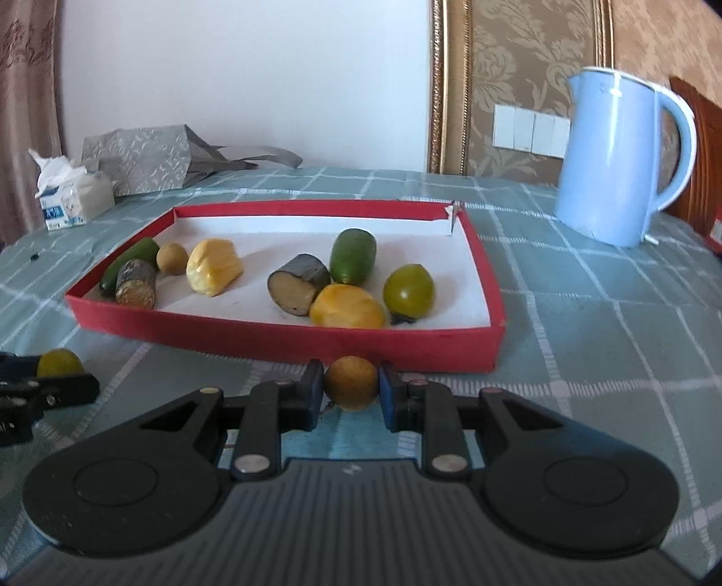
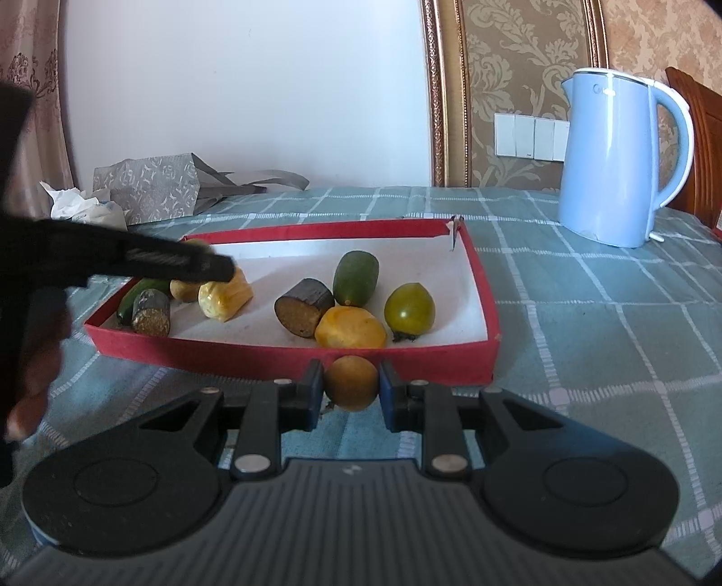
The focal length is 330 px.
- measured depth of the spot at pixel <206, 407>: 0.076 m
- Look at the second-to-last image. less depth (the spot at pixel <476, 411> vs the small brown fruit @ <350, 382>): The spot at pixel <476, 411>
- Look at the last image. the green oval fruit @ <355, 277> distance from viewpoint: 0.245 m
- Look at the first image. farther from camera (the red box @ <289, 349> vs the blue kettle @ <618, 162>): The blue kettle
